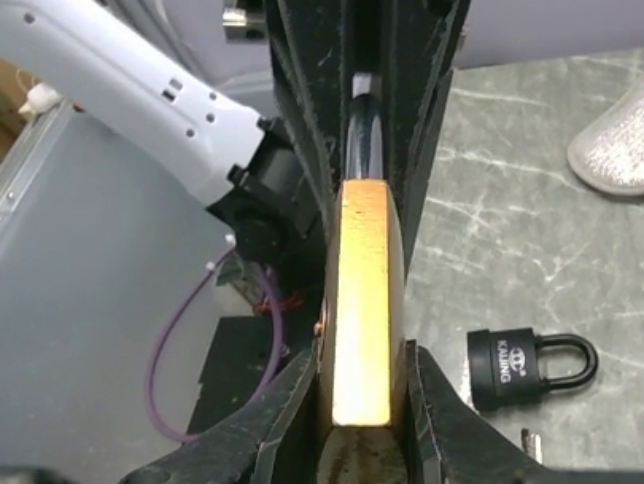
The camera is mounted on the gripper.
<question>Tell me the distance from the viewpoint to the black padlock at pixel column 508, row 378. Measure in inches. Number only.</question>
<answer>16.8</answer>
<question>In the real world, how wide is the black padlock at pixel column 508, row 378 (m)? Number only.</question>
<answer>0.051</answer>
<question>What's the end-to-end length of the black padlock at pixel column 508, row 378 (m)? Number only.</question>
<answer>0.086</answer>
